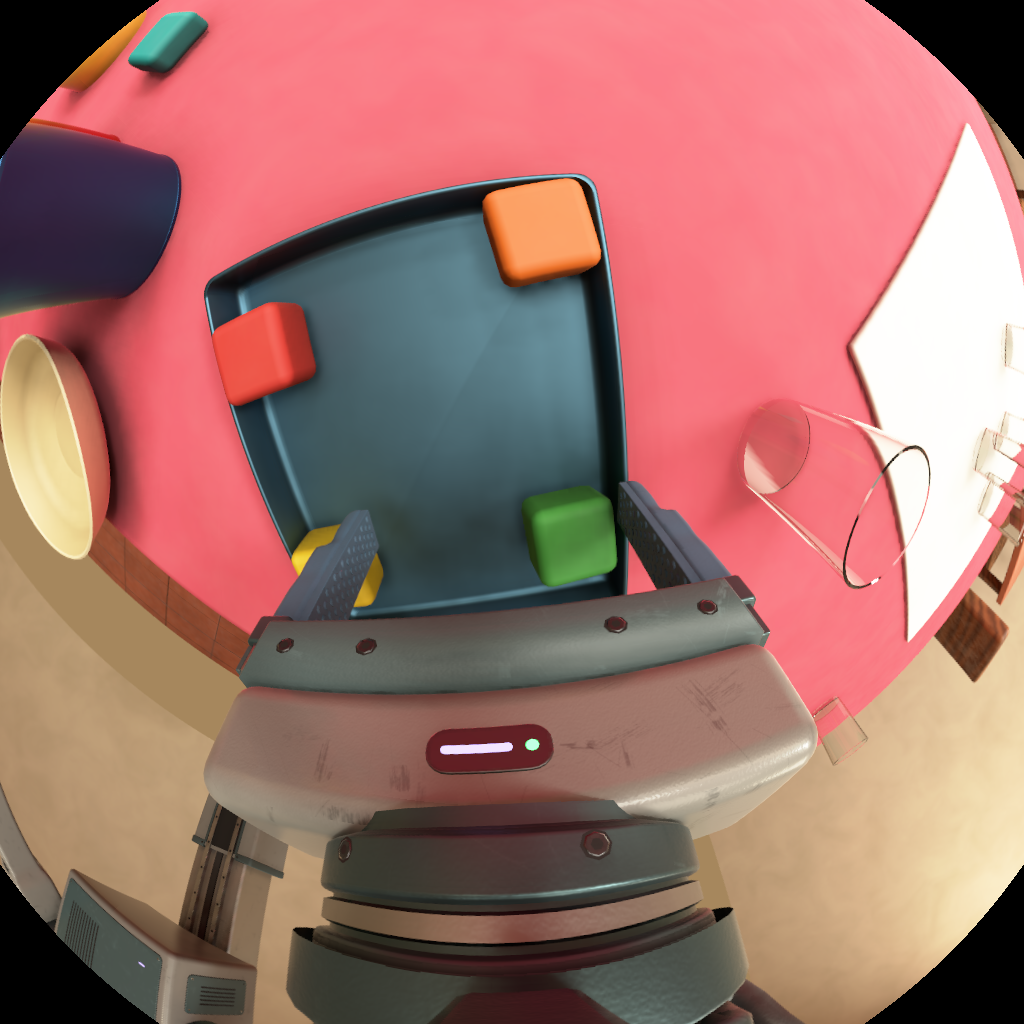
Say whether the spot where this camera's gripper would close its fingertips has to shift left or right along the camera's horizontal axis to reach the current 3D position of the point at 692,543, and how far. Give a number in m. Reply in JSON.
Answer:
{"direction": "right", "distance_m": 0.066}

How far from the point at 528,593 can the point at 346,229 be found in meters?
0.219

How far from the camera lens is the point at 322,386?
0.538 feet

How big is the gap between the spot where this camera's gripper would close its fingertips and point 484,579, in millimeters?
72

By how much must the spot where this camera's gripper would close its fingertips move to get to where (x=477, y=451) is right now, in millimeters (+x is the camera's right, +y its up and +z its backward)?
(-10, 32, -22)

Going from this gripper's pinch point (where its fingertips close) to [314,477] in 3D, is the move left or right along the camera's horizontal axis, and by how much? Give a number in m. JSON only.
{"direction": "left", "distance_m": 0.101}

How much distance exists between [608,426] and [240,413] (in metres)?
0.181

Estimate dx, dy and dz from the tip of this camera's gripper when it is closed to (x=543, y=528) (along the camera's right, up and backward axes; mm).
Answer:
(22, -6, 0)

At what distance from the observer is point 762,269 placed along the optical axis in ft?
0.474

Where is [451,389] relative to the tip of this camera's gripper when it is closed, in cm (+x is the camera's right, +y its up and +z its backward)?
(-2.1, 6.0, -0.7)

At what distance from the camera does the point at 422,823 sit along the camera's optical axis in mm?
35

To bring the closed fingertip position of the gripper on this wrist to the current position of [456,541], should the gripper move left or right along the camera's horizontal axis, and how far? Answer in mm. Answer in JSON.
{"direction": "left", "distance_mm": 24}

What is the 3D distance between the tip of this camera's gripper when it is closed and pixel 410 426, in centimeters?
6.2

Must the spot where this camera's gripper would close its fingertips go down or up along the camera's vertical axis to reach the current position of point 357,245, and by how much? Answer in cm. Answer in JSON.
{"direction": "up", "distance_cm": 12.5}

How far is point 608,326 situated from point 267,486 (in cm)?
17.9

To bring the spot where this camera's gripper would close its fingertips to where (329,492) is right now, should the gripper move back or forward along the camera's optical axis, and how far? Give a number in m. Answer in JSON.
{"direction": "forward", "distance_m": 0.027}

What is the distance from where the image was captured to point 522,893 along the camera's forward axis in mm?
24

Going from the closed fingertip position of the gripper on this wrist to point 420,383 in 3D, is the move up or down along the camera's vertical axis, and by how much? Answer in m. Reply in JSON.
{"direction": "up", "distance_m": 0.063}

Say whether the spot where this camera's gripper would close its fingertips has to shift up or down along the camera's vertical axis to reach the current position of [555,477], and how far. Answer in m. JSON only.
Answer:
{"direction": "up", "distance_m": 0.019}

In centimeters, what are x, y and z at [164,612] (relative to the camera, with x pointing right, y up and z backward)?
(-168.4, -48.7, -121.3)
